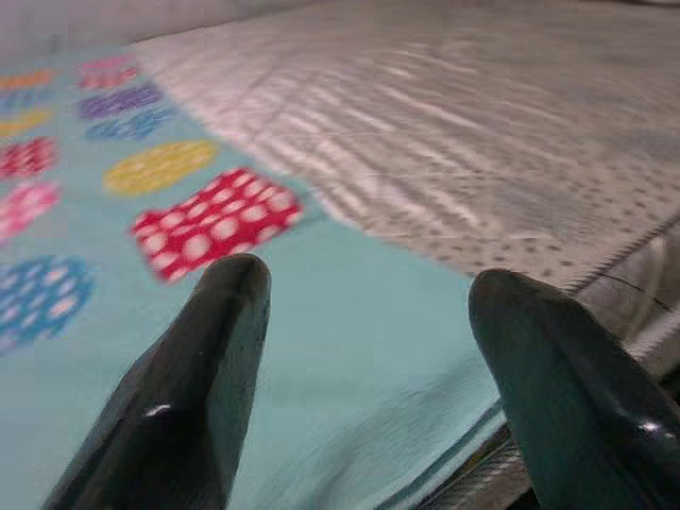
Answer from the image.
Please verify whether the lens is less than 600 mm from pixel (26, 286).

Yes.

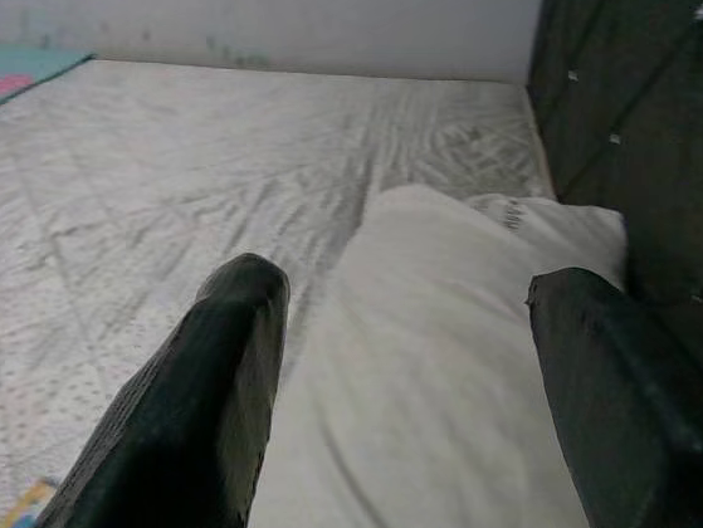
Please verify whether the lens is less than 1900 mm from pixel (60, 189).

Yes.

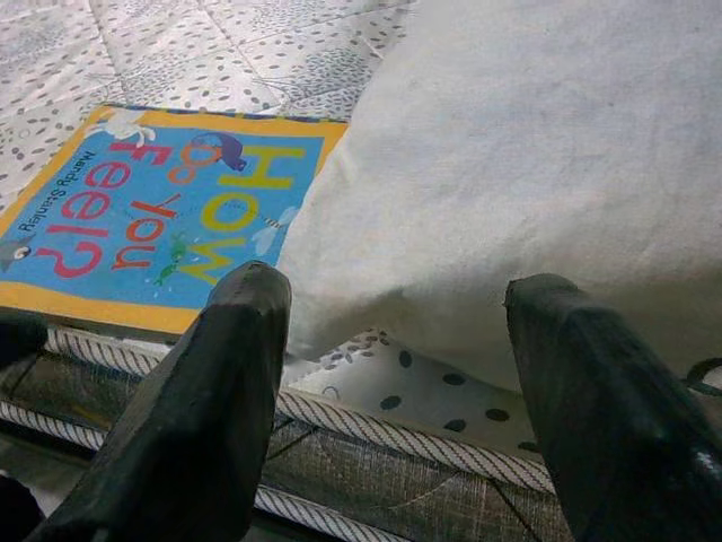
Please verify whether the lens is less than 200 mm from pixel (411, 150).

Yes.

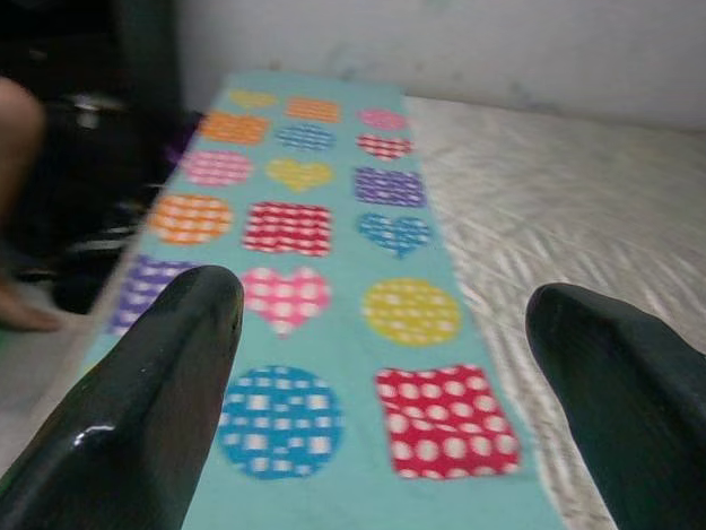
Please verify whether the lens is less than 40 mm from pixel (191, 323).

No.

